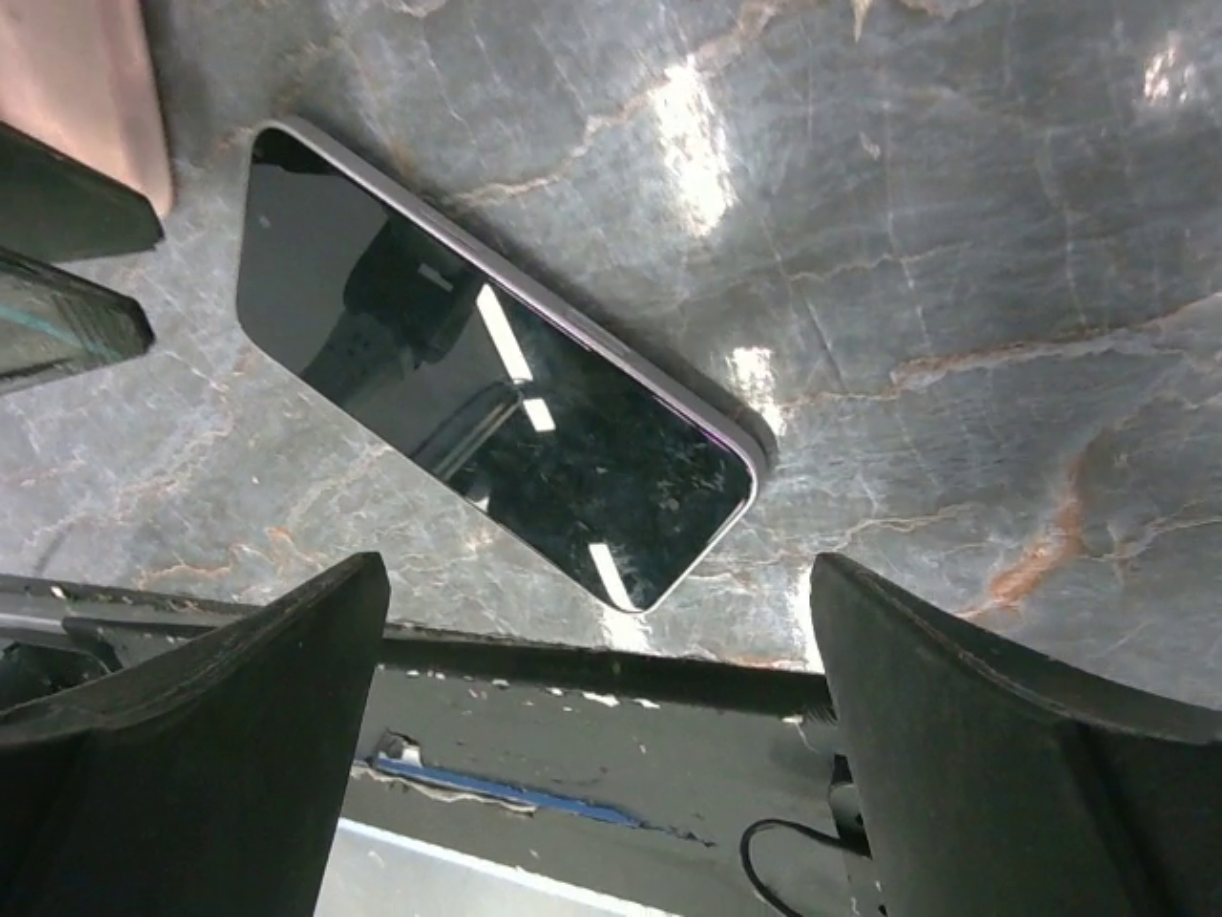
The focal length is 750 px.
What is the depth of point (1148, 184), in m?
0.115
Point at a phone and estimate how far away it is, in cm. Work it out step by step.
Position in the image: (562, 434)
Opposite edges: (246, 207), (711, 543)
Span in pixels = √((711 − 246)² + (543 − 207)²) = 574 px
Real span ≈ 14.3 cm
Depth = focal length × real span / span in pixels = 750 × 14.3 / 574 = 18.7 cm
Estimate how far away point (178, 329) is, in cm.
24.5
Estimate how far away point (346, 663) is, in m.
0.124
